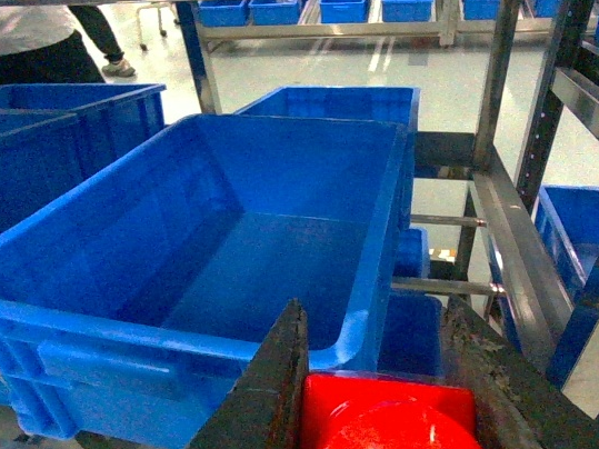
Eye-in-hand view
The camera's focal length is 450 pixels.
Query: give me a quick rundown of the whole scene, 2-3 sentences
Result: A large, empty blue bin sits open in the foreground, with a red object at the bottom edge between dark gripper fingers. More blue bins and metal framing are around and behind it. Part of a person's dark-clothed leg and shoe shows at the upper left, on a pale floor.
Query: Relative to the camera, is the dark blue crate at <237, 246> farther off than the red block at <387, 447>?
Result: Yes
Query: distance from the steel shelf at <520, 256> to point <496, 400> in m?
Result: 0.613
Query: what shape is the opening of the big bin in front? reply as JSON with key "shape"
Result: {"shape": "rectangular"}
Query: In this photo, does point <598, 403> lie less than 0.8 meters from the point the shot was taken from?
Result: Yes
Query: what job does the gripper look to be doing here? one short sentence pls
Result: It seems to be moving a red object to or from an open bin.
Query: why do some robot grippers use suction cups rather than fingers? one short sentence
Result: Suction cups can lift smooth, flat items from a single side without needing room to reach around them.
